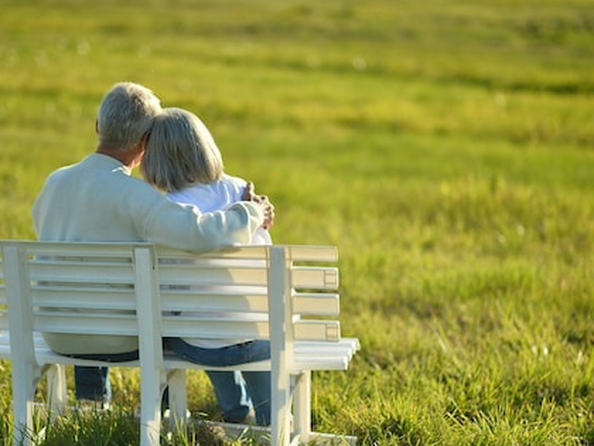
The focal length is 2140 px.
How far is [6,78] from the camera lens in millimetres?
36282

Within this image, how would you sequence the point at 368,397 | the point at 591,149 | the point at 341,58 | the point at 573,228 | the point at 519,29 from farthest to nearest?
the point at 519,29
the point at 341,58
the point at 591,149
the point at 573,228
the point at 368,397

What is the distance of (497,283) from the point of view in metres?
15.2

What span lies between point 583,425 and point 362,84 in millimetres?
30888

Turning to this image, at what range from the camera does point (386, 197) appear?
22461 mm

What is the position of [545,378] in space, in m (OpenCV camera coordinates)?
(1.27, 0.80, 10.94)

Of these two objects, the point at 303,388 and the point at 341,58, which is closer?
the point at 303,388

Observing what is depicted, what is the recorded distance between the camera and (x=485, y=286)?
15.1 meters

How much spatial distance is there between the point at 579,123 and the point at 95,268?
930 inches

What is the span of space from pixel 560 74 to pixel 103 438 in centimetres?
3370

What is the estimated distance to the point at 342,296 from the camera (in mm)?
15028

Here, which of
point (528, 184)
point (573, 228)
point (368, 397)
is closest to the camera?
point (368, 397)

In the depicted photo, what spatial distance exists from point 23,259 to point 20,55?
34.9m

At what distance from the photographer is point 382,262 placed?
16747mm

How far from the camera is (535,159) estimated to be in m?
27.0

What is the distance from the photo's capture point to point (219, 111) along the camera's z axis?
110 ft

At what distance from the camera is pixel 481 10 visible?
7387cm

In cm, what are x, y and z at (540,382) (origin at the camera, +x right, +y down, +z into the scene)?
(124, 81, 1091)

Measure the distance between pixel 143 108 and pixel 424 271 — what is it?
7372mm

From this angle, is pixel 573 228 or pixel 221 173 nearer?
pixel 221 173

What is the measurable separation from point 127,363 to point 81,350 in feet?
0.67

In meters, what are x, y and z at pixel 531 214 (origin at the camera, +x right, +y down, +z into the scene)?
(2.22, -0.08, 20.36)
